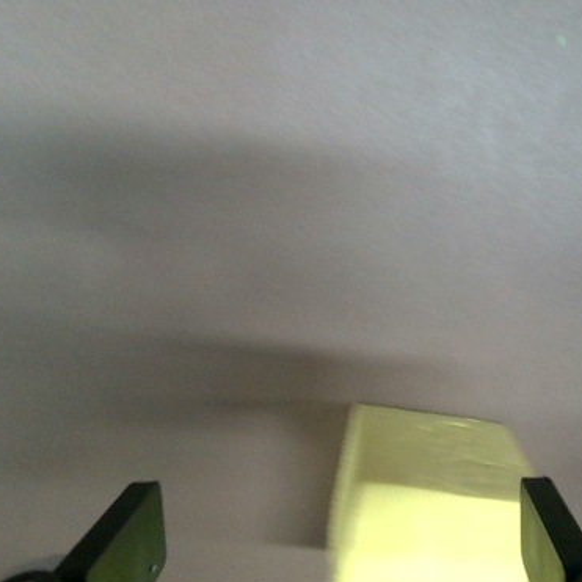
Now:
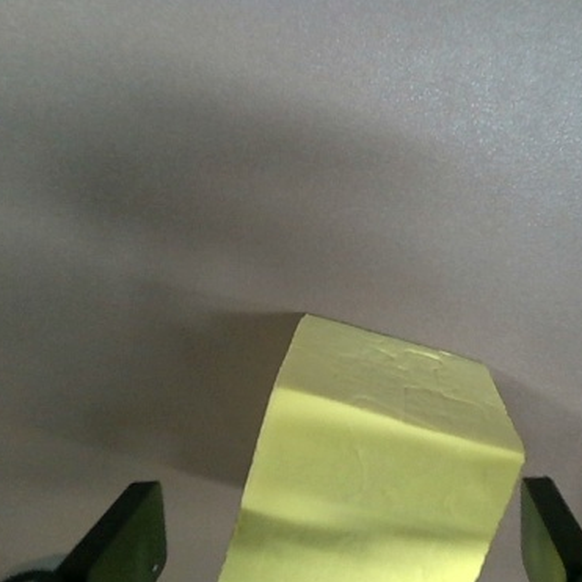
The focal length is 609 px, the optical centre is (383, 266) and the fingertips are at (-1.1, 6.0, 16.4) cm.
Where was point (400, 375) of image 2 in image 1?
[443, 450]
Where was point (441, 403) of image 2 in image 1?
[478, 471]
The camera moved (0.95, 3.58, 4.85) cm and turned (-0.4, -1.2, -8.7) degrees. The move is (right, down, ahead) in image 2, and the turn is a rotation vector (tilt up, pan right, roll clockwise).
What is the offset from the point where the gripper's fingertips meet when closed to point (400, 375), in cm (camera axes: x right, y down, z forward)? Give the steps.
Match in image 1: (443, 450)
Lens distortion: small
With the camera's turn undone = (443, 450) rotated by (0.4, 1.2, 8.7) degrees = (427, 454)
Disparity in y = 454 - 375 = 79 px
Pixels from centre = 454 - 266 = 188 px
Depth = (focal length * move down - pixels from centre * move ahead) / disparity = (609 * 3.58 - 188 * 4.85) / 79 = (2180.22 - 911.8) / 79 = 1268.42 / 79 = 16.1 cm
Right of the camera = (x - centre x) * depth / focal length = (400 - 383) * 16.1 / 609 = 0.4 cm
Down from the camera = (y - centre y) * depth / focal length = (375 - 266) * 16.1 / 609 = 2.9 cm
From the fingertips = (right, down, depth) - fingertips = (0.4, 2.9, 16.1) - (-1.1, 6.0, 16.4) = (1.5, -3.1, -0.3) cm
Is that point where the fingertips would close? no
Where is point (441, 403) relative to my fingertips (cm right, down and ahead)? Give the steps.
Match in image 1: (478, 471)
Lens distortion: small
With the camera's turn undone = (478, 471) rotated by (0.4, 1.2, 8.7) degrees = (459, 480)
Disparity in y = 480 - 403 = 77 px
Pixels from centre = 480 - 266 = 214 px
Depth = (focal length * move down - pixels from centre * move ahead) / disparity = (609 * 3.58 - 214 * 4.85) / 77 = (2180.22 - 1037.9) / 77 = 1142.32 / 77 = 14.8 cm
Right of the camera = (x - centre x) * depth / focal length = (441 - 383) * 14.8 / 609 = 1.4 cm
Down from the camera = (y - centre y) * depth / focal length = (403 - 266) * 14.8 / 609 = 3.3 cm
From the fingertips = (right, down, depth) - fingertips = (1.4, 3.3, 14.8) - (-1.1, 6.0, 16.4) = (2.5, -2.7, -1.6) cm
Is that point where the fingertips would close? no
